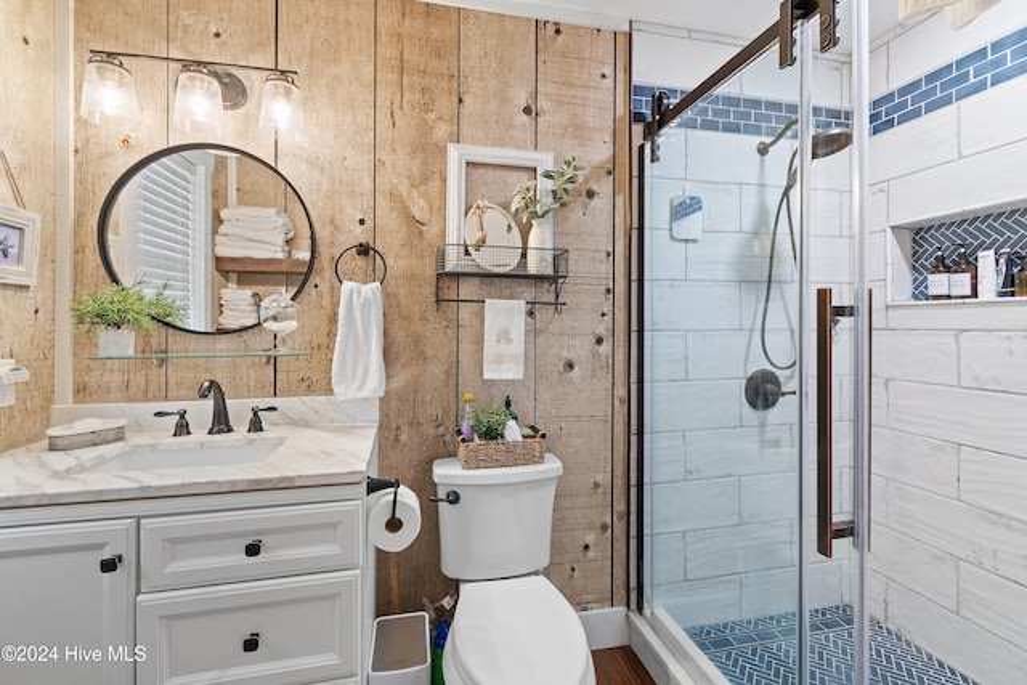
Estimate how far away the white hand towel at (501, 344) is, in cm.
176.2
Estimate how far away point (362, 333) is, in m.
1.64
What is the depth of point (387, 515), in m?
1.28
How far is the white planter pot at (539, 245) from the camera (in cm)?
177.8
